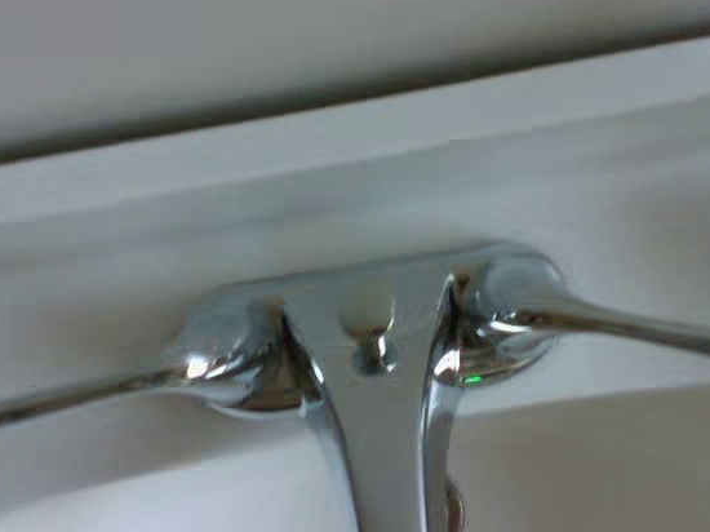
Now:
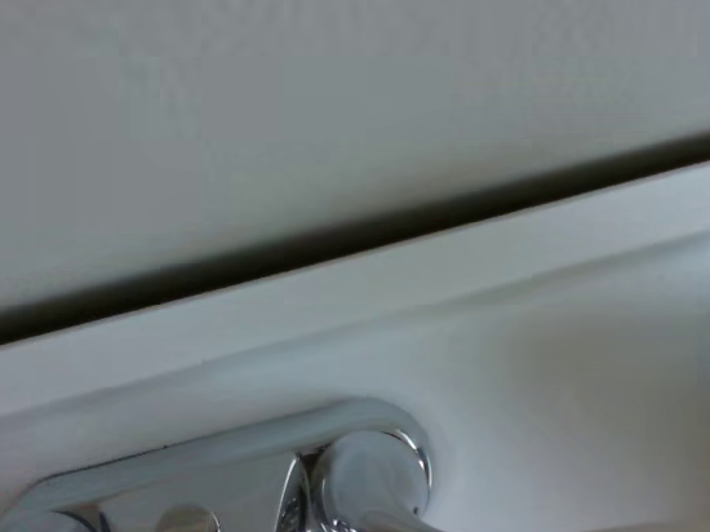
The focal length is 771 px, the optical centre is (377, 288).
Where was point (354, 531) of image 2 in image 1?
[513, 314]
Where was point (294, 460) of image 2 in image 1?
[450, 275]
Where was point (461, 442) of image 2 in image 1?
[591, 280]
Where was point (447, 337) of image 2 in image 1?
[584, 186]
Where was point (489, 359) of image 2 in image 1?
[622, 208]
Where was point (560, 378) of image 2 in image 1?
[685, 230]
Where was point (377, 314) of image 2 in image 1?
[551, 118]
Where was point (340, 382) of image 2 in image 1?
[486, 220]
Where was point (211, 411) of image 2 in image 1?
[372, 237]
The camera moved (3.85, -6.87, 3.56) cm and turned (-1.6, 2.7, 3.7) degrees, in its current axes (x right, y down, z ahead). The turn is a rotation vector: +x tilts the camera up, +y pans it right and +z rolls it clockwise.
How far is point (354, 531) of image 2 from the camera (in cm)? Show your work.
In image 1: (513, 314)
Lens distortion: small
With the camera's turn undone = (513, 314) rotated by (1.6, -2.7, -3.7) degrees = (476, 285)
Shift in y = 285 − 531 = -246 px
Pixels from centre = 285 − 288 = -3 px
Depth = (focal length × move down − pixels from centre × move ahead) / shift = (771 × (-6.87) − (-3) × 3.56) / (-246) = (-5296.77 − (-10.68)) / (-246) = -5286.09 / (-246) = 21.5 cm
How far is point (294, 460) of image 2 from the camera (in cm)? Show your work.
In image 1: (450, 275)
Lens distortion: small
With the camera's turn undone = (450, 275) rotated by (1.6, -2.7, -3.7) degrees = (412, 250)
Shift in y = 250 − 460 = -210 px
Pixels from centre = 250 − 288 = -38 px
Depth = (focal length × move down − pixels from centre × move ahead) / shift = (771 × (-6.87) − (-38) × 3.56) / (-210) = (-5296.77 − (-135.28)) / (-210) = -5161.49 / (-210) = 24.6 cm
